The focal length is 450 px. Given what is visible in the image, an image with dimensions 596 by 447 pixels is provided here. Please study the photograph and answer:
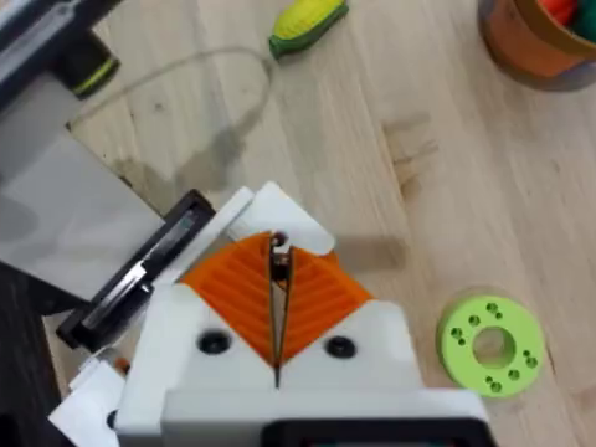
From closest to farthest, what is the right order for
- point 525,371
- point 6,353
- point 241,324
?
point 241,324 → point 525,371 → point 6,353

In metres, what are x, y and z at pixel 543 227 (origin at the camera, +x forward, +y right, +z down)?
(0.442, 0.228, 0.004)

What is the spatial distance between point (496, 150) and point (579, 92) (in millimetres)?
97

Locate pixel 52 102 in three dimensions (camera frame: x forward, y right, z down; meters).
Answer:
(0.149, -0.084, -0.042)

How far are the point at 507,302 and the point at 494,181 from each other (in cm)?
11.2

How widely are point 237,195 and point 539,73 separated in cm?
32.6

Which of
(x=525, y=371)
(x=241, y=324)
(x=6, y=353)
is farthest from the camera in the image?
(x=6, y=353)

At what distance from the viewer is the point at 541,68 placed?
40.6 cm

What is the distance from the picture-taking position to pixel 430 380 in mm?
431

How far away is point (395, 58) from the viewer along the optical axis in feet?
1.441

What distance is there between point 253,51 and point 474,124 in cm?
22.1

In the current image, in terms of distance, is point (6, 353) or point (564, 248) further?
point (6, 353)

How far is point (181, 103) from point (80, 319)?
26.5cm

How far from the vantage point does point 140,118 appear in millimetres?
425

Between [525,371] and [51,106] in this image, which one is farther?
[525,371]

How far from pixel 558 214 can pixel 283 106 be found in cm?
27.6

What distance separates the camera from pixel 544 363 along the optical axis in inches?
17.22

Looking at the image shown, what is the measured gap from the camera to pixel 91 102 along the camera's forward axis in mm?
424

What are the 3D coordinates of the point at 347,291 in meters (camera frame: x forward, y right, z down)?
(0.160, 0.017, 0.024)

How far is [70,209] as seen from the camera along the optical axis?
179mm

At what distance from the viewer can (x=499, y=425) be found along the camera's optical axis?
433 millimetres

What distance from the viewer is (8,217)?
0.523 feet

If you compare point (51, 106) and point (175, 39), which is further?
point (175, 39)
